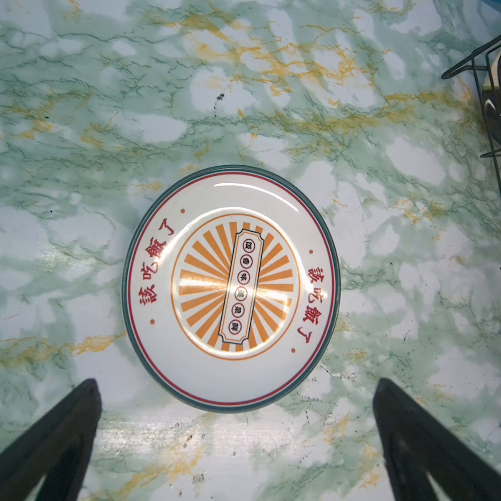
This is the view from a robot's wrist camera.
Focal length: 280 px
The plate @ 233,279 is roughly 18 cm across.
